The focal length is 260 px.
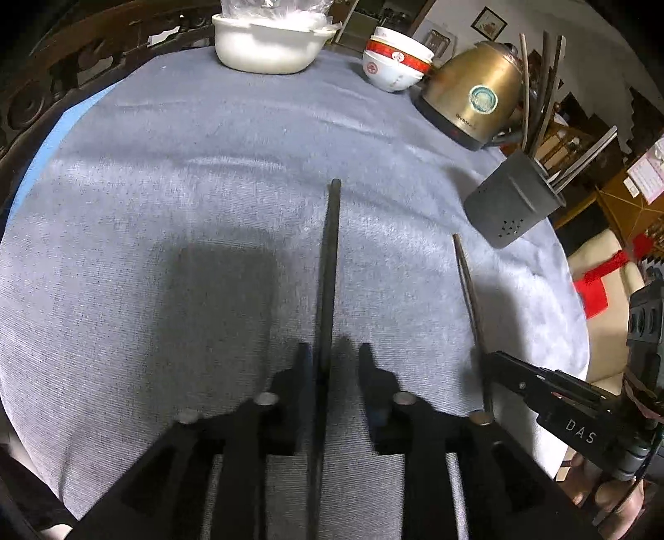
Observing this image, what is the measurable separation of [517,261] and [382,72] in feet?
1.177

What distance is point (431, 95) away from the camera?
0.343 m

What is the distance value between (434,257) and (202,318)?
0.171 metres

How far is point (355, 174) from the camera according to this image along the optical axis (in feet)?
0.684

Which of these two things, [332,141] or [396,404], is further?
[332,141]

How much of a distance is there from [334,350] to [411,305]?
0.212 feet

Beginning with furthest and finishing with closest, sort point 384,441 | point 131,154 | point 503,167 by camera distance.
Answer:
point 503,167 → point 131,154 → point 384,441

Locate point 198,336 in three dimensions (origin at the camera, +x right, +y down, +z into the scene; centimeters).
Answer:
(-6.7, 3.2, 11.2)

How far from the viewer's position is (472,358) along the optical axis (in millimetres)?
165

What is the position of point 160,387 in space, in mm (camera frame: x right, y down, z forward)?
(-83, 55, 93)

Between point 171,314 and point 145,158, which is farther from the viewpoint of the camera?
point 145,158

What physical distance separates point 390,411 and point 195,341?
0.095 meters

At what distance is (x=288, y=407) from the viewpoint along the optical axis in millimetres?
75

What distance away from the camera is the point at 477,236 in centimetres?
23.4

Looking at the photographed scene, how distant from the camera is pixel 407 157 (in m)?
0.260

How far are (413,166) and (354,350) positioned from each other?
21.2 cm

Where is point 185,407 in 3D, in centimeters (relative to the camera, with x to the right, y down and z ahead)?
(-7.0, 6.4, 9.3)

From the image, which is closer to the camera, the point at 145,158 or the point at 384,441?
the point at 384,441

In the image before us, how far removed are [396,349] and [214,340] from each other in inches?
4.09

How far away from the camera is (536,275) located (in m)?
0.260

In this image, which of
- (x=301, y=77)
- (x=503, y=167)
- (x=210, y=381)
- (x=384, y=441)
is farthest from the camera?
(x=301, y=77)

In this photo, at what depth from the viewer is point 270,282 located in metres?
0.139

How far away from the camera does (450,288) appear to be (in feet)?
0.613
